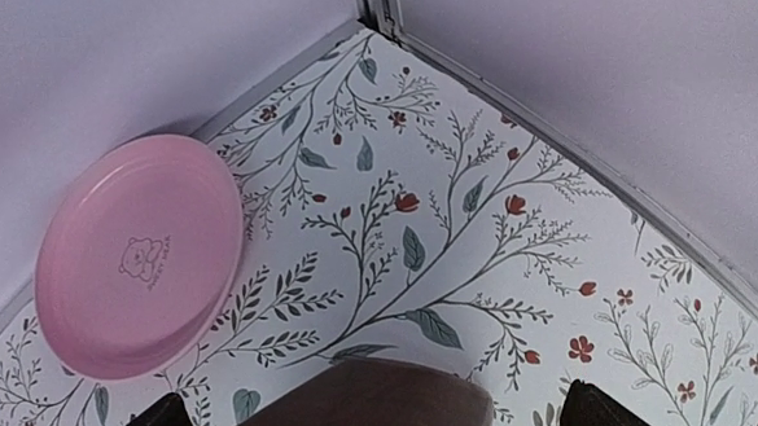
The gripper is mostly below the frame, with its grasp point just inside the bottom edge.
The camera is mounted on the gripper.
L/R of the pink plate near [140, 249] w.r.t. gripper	left
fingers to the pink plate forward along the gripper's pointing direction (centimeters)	20.0
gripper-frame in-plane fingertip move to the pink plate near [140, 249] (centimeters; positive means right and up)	-18.1, -8.3
